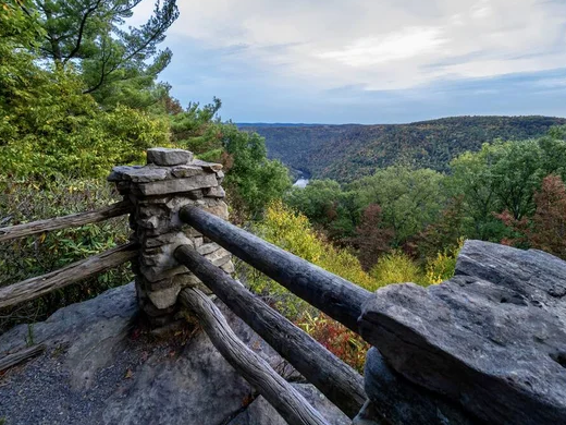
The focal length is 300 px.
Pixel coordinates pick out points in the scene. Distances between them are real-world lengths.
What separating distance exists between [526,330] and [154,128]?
31.1ft

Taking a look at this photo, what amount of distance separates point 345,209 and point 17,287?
94.1ft

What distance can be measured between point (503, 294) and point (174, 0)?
11.2m

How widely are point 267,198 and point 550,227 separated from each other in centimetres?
1526

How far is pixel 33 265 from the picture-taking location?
361 centimetres

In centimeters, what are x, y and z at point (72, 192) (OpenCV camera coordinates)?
(-326, -32, 473)

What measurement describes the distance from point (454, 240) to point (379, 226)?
269 inches

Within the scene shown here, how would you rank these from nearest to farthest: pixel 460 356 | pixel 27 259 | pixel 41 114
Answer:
pixel 460 356
pixel 27 259
pixel 41 114

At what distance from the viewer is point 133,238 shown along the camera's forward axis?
2.90 m

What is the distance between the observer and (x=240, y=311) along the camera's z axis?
212 cm

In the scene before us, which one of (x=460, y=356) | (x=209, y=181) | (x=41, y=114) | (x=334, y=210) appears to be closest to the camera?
(x=460, y=356)

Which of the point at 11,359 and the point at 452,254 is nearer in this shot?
the point at 11,359

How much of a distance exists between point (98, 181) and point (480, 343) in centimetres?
653

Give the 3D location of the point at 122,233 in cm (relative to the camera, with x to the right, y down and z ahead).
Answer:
(-236, 31, 448)

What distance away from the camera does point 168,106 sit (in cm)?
1963

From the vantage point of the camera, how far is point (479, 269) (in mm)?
1094

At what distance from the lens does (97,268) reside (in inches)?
107

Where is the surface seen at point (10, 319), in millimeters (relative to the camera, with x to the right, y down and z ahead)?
(-2918, 1145, 3341)

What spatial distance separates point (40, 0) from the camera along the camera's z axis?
8554 millimetres

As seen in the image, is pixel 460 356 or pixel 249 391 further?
pixel 249 391

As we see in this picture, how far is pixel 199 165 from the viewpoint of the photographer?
2.77 metres

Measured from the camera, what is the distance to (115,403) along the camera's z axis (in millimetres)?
2356
